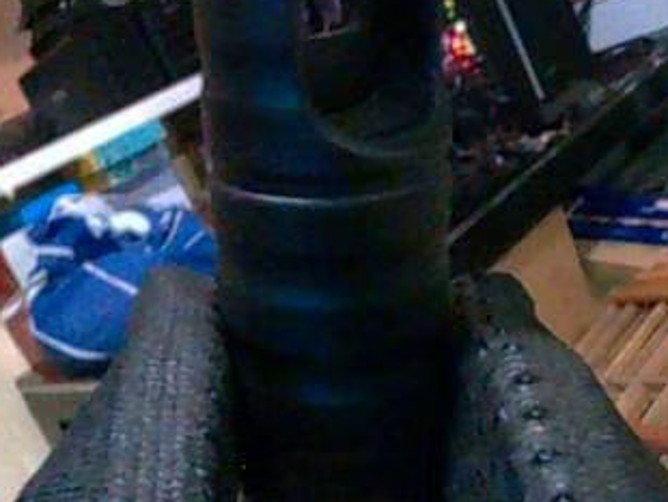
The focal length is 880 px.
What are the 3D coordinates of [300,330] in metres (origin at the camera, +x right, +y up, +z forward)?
(-0.003, -0.007, 0.082)

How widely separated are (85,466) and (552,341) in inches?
1.80

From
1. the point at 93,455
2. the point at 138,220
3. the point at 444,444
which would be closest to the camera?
the point at 93,455

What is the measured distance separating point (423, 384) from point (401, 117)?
26mm

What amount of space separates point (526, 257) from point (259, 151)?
1.135 meters

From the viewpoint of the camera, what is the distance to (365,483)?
0.290ft

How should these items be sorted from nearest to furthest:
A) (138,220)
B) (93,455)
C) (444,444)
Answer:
(93,455), (444,444), (138,220)

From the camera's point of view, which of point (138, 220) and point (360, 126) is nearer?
point (360, 126)

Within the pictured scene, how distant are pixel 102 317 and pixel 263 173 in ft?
3.715

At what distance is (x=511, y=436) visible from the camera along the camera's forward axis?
73 millimetres

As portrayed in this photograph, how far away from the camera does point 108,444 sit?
6.7 centimetres

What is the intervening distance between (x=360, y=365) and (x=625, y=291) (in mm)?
1145

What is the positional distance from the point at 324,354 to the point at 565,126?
1.201 metres

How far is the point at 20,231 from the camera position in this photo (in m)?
1.297

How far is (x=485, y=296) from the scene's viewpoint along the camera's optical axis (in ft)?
0.305

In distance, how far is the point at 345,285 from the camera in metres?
0.080

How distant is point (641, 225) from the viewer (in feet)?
4.426

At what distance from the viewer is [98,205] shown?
127.6cm

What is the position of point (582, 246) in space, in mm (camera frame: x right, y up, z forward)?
(382, 8, 1366)

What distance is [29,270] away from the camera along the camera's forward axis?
1.284 meters

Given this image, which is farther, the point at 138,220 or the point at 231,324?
the point at 138,220

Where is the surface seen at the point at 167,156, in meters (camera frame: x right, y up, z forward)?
(-0.274, 0.157, 1.413)
